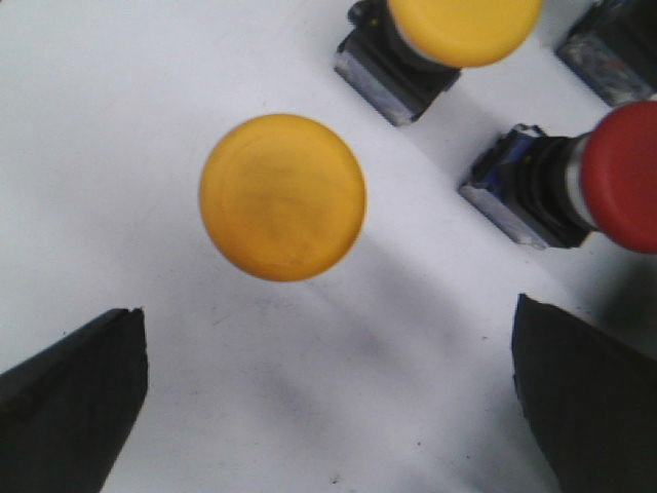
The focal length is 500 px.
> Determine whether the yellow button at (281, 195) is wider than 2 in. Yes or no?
no
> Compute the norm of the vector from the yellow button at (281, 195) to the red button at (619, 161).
Looks like 3.2 in.
